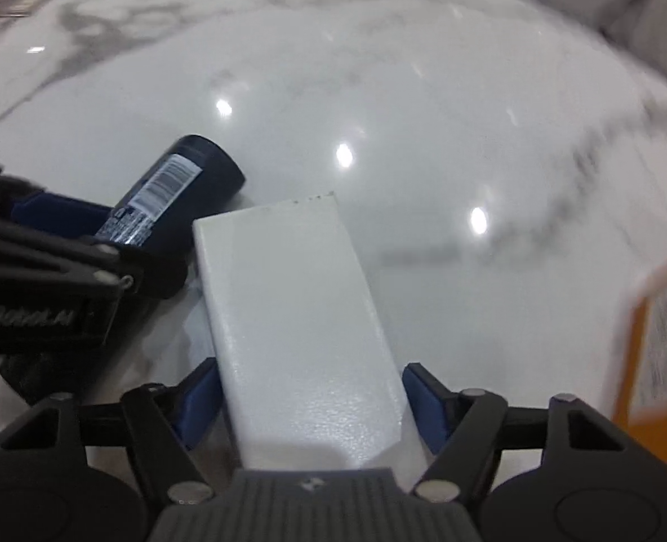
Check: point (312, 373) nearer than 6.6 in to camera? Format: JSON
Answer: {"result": true}
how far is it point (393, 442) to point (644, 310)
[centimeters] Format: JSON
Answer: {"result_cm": 16.4}
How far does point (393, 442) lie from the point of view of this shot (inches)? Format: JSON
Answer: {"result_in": 4.5}
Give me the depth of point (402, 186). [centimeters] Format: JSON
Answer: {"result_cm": 21.0}
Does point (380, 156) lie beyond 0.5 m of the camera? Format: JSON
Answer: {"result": false}
